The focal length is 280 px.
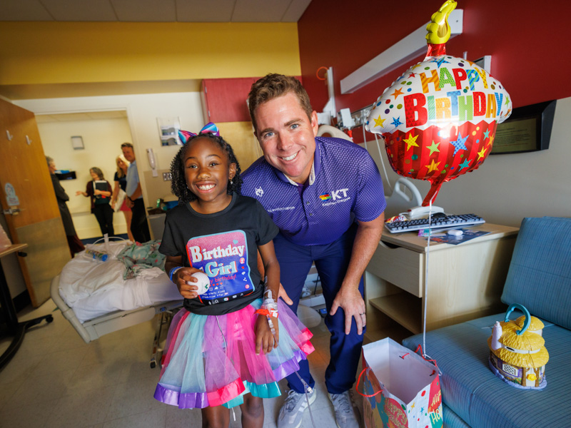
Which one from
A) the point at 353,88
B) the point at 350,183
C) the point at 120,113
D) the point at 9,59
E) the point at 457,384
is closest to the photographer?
the point at 457,384

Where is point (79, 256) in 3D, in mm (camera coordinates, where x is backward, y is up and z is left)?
(-1934, -289, 1400)

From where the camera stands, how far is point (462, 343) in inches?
39.4

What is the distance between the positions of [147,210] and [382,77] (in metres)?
3.16

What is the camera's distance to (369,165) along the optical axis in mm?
1115

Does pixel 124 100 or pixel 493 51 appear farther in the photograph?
pixel 124 100

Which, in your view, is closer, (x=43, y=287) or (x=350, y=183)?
(x=350, y=183)

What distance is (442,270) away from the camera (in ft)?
4.00

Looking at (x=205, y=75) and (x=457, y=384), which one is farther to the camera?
(x=205, y=75)

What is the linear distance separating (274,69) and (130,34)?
5.13ft

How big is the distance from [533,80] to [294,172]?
1.08m

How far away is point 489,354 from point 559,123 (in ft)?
3.04

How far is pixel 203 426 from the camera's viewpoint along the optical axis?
97 centimetres

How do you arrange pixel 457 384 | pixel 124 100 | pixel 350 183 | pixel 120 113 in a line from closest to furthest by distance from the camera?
pixel 457 384, pixel 350 183, pixel 124 100, pixel 120 113

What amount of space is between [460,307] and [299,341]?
774 mm

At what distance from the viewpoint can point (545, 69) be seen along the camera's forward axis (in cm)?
113

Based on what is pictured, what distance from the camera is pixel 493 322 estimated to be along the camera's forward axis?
109cm

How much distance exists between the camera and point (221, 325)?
3.14ft

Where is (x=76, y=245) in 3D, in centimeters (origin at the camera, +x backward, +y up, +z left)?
(-392, -44, 288)

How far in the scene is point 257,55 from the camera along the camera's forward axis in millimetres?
3334

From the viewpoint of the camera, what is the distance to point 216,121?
10.9ft

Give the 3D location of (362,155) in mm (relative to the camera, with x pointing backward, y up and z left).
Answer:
(-1124, 230, -306)

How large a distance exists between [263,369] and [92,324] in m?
1.12
